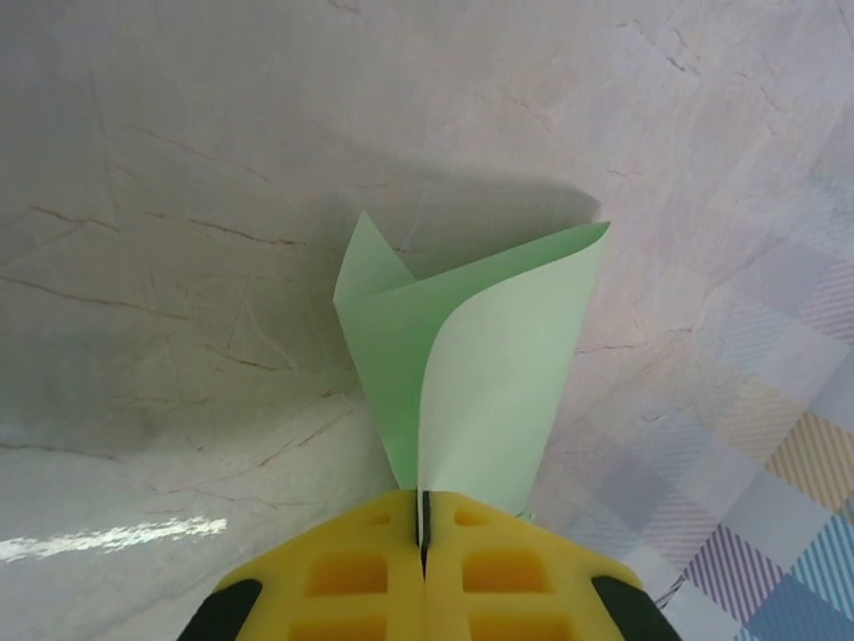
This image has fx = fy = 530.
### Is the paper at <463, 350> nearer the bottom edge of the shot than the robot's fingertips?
no

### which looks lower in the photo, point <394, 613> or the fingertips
point <394, 613>

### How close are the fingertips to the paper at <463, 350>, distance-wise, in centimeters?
3.5 cm

